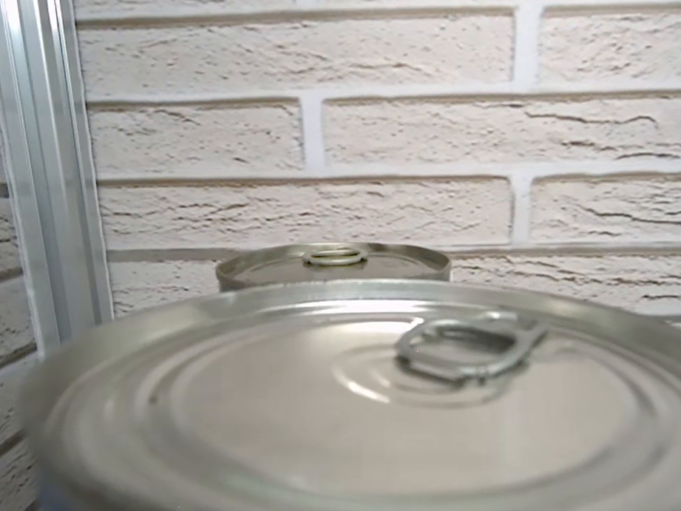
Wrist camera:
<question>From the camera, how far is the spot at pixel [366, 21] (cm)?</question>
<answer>32.5 centimeters.</answer>
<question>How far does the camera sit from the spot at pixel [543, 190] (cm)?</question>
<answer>About 32.6 centimeters.</answer>
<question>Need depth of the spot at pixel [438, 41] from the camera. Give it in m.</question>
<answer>I'd estimate 0.320 meters.</answer>
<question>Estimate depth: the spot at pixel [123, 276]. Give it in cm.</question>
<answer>Maybe 37.5 centimeters.</answer>
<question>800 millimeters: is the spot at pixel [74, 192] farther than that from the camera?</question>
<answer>no</answer>
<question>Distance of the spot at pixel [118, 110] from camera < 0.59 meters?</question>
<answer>yes</answer>
